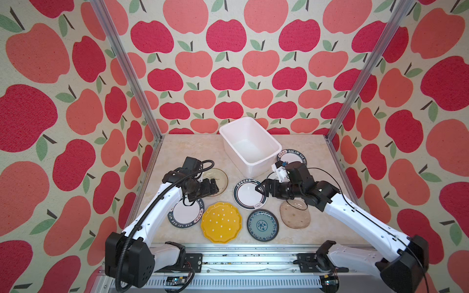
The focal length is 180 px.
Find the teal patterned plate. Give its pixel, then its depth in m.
(263, 225), 0.856 m
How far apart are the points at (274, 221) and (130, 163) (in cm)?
79.3
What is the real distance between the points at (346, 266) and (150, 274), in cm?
59.9
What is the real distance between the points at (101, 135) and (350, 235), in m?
1.19
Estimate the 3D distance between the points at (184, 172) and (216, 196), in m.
0.35
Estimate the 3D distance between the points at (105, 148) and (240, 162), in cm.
58.9
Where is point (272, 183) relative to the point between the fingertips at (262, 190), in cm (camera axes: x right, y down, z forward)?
2.2, -4.2, -8.3
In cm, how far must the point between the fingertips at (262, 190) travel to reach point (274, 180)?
11.4
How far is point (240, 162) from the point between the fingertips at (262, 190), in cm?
19.6
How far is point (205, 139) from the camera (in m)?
1.22
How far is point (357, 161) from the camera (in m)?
0.99
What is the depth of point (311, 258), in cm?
75.8
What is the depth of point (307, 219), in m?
0.87
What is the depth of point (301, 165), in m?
0.58
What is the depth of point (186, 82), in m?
0.98
